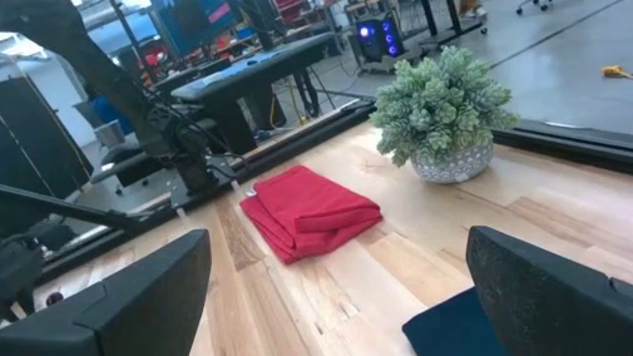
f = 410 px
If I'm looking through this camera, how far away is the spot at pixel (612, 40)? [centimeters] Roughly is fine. ~298 centimeters
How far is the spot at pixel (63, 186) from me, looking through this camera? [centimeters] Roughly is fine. ~405 centimeters
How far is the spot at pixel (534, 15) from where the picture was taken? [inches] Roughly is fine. ~173 inches
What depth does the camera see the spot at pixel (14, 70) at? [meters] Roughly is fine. ~3.82 meters
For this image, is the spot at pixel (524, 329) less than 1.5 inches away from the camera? no
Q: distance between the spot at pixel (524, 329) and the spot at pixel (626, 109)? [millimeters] ~2562 millimeters
